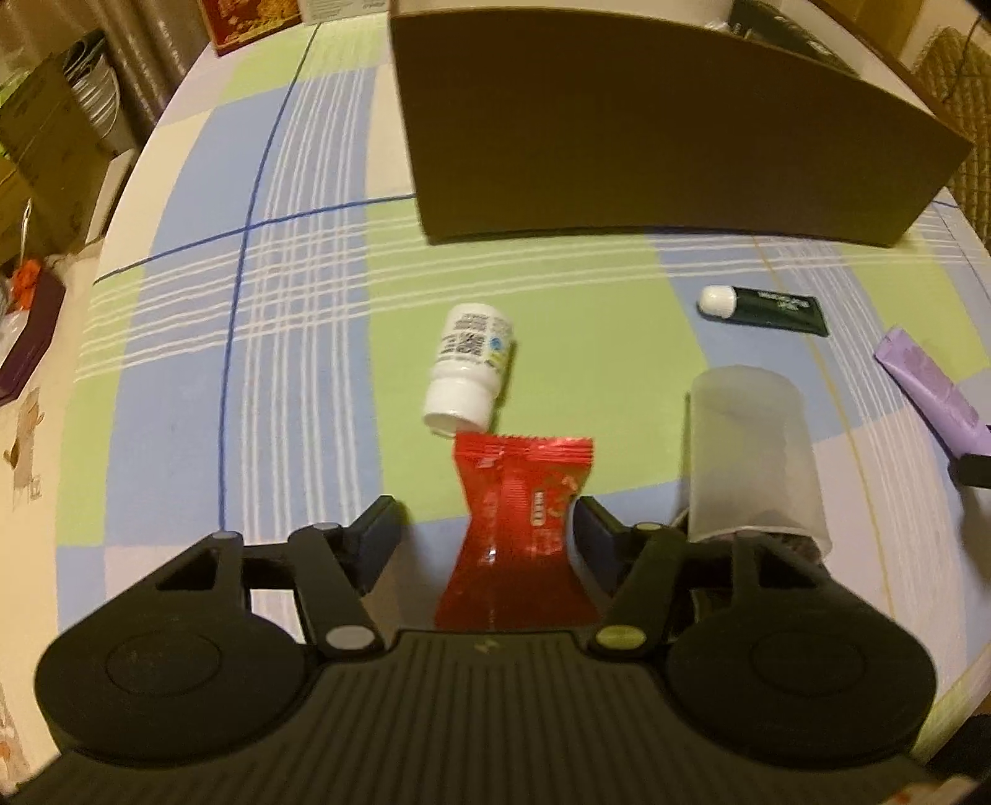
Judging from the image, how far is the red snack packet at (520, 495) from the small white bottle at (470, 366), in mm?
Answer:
About 49mm.
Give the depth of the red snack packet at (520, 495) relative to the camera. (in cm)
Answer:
The depth is 14.8cm.
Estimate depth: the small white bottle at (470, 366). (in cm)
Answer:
That's 16.4cm.
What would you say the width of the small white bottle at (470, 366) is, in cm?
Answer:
Best guess: 2.7cm.
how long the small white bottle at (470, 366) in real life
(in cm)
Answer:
About 5.1cm.
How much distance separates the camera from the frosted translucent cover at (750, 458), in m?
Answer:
Depth: 0.137m.
